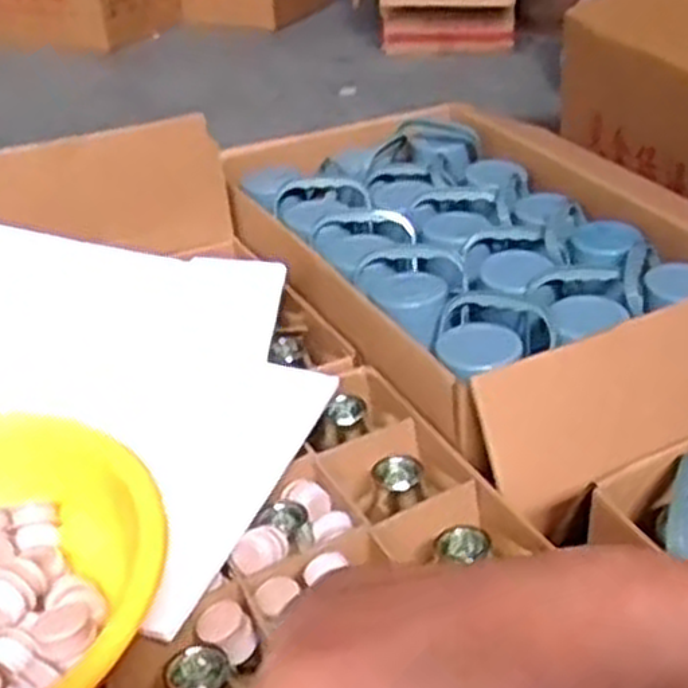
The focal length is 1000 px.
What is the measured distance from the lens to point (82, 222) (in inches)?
49.48

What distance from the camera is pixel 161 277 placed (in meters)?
1.099

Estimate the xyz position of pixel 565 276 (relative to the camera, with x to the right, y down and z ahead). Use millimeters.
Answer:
(248, -77, 1100)

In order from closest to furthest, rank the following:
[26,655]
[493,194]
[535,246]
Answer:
1. [26,655]
2. [535,246]
3. [493,194]

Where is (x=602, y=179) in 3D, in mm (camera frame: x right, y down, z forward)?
(336, -215, 1269)

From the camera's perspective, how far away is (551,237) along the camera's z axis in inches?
46.28

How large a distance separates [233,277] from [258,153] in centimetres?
32.3

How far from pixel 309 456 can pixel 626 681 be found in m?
0.728

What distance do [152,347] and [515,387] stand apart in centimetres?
39.1

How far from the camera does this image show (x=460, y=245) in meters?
1.204

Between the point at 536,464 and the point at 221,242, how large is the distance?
1.673ft

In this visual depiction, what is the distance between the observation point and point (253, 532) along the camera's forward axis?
2.760 feet

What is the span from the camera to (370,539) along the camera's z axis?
84.8 centimetres

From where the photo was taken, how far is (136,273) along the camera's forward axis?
43.38 inches

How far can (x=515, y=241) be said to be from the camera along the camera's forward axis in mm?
1188

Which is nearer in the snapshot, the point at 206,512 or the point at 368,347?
the point at 206,512

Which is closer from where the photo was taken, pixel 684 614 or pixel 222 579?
pixel 684 614

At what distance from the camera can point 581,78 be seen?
1.871 metres

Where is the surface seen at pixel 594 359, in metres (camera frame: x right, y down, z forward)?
(0.272, 0.016, 1.057)

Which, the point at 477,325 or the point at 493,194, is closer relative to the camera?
the point at 477,325

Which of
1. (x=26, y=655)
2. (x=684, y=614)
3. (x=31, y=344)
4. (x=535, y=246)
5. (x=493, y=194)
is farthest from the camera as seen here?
(x=493, y=194)

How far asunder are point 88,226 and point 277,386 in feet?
1.299

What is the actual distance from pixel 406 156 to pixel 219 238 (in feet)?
1.030
